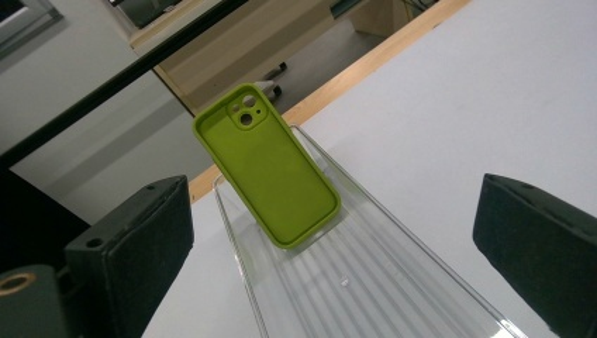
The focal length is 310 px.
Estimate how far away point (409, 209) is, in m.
0.263
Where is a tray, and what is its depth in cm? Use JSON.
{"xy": [366, 282], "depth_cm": 23.5}
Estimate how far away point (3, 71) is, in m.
1.038
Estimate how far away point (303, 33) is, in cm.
142.8
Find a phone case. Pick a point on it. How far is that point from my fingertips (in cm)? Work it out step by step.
Where the fingertips would meet: pixel (325, 189), depth ~ 11.4 cm
Phone case: pixel (271, 169), depth ~ 29.3 cm
Ahead = object depth - fingertip depth = 29.3 - 11.4 = 17.9 cm
Right of the fingertips ~ -3.7 cm
Down from the fingertips ~ -0.7 cm
Distance = sqrt(ahead**2 + right**2 + down**2) = sqrt(17.9**2 + (-3.7)**2 + (-0.7)**2) = 18.3 cm
